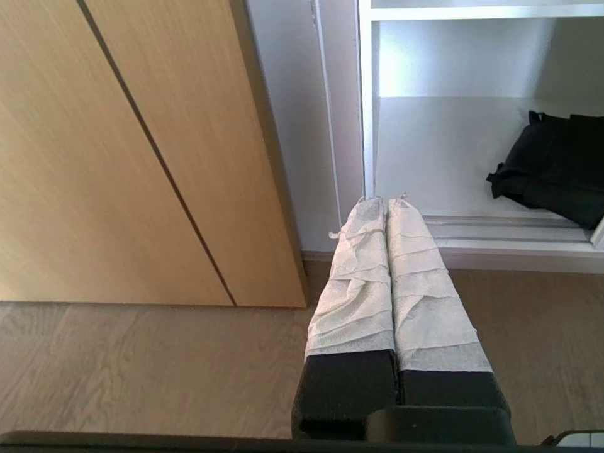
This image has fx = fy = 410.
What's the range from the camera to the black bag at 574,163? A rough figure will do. Depth: 856 millimetres.
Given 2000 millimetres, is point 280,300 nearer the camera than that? yes
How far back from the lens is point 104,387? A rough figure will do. Maybe 846 millimetres.
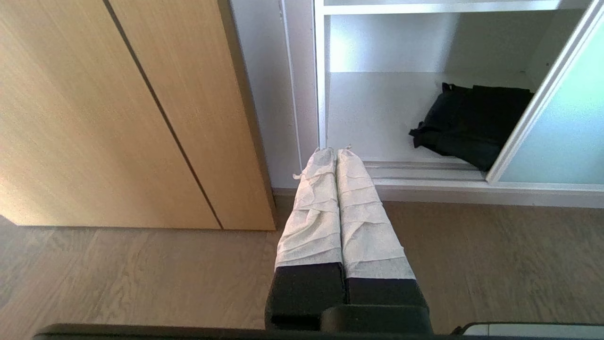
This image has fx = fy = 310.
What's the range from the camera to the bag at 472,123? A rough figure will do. Depth: 915 millimetres.
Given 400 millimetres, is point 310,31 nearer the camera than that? no
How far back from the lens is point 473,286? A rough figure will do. Maybe 757 millimetres.
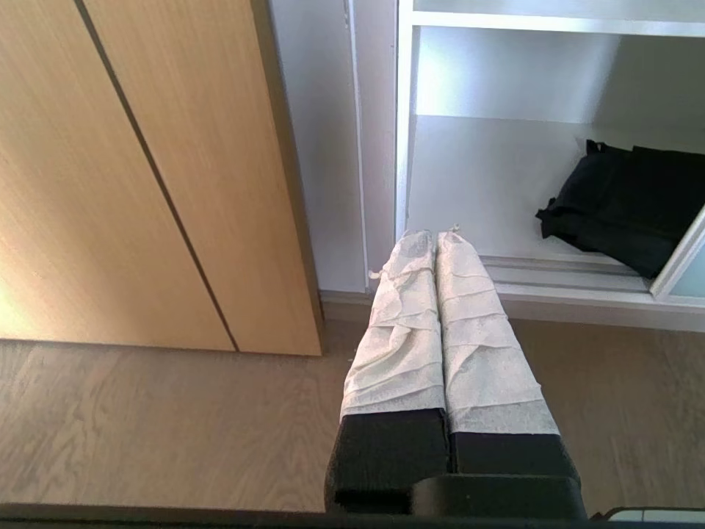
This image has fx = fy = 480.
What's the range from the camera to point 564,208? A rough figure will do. Depth: 922 millimetres.
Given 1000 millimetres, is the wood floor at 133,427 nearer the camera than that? yes
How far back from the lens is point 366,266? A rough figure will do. Maybe 846 millimetres.
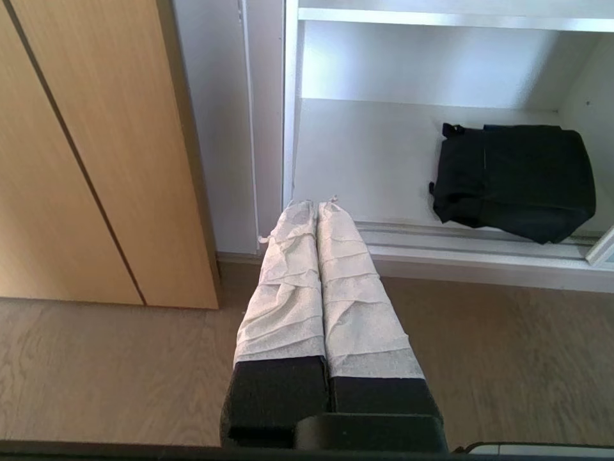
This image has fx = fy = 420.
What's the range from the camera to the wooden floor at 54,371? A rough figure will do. Depth: 760 millimetres.
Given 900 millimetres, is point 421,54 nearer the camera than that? no
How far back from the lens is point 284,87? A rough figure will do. Maybe 661 millimetres.
